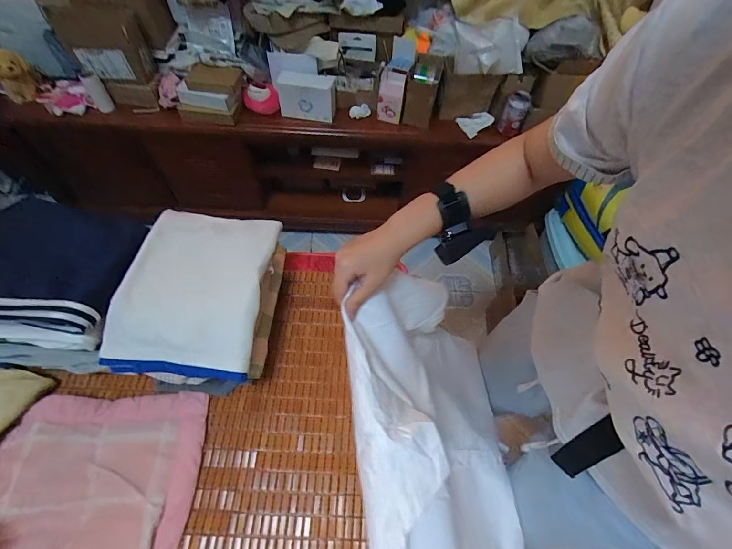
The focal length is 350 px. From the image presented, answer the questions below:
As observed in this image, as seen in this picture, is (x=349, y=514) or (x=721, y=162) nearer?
(x=721, y=162)

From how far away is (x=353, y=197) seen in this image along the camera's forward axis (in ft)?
4.776

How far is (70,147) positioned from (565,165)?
1.504 meters

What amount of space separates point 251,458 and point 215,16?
3.824ft

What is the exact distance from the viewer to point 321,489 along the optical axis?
0.634m

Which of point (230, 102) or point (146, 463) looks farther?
point (230, 102)

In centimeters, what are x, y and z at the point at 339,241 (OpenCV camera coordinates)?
(-12.4, -15.2, 161.4)

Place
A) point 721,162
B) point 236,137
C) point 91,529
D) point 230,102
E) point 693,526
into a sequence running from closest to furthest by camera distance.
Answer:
point 721,162, point 693,526, point 91,529, point 230,102, point 236,137

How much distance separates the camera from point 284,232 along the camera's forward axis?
155.1 cm

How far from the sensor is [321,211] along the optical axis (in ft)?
4.666

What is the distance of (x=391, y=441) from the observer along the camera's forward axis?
1.206 ft

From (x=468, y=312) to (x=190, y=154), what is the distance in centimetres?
117.4

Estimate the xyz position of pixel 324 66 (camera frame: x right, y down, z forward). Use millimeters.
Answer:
(-119, -599, 1012)

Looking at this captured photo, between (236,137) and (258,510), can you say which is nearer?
(258,510)

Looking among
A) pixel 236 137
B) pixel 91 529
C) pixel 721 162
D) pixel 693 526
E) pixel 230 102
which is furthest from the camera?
pixel 236 137

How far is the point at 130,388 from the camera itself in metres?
0.709

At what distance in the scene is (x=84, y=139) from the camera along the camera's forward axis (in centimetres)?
117.3

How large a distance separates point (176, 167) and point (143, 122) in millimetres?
180

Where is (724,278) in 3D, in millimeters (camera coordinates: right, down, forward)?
(190, 2, 187)

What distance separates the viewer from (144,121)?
111.0 cm

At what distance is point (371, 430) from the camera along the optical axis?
371 millimetres

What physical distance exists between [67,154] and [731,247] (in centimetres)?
164.5

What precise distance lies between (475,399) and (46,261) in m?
0.841
